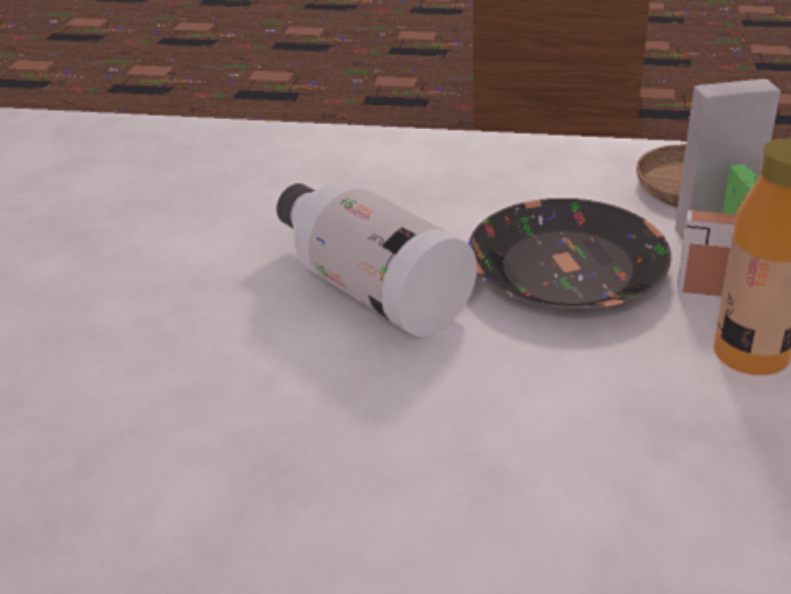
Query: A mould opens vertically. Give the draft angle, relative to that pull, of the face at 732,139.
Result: about 0°
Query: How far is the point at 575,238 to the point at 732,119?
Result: about 130 mm
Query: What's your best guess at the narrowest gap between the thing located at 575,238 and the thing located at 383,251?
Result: about 11 mm
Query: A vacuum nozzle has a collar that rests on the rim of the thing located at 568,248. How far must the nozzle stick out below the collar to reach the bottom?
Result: about 13 mm
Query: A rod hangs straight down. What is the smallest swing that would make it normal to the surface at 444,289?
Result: about 90°
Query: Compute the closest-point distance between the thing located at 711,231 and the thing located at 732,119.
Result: about 48 mm
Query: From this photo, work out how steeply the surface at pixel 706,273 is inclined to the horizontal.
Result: about 90°
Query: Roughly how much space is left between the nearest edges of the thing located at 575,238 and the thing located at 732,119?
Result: about 23 mm
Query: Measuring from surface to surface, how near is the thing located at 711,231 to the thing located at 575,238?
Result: about 6 mm
